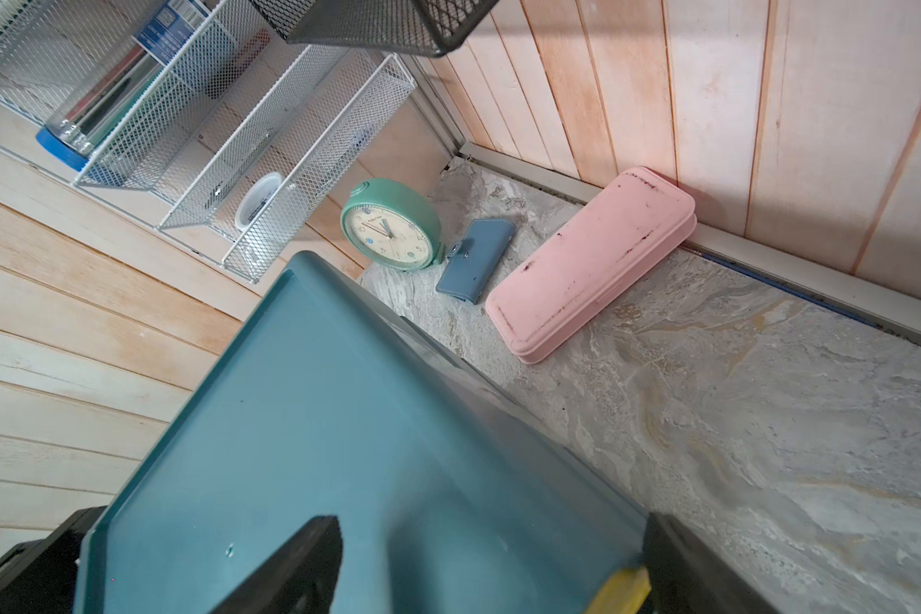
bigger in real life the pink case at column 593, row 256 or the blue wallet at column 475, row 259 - the pink case
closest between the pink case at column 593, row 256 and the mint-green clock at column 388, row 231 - the pink case
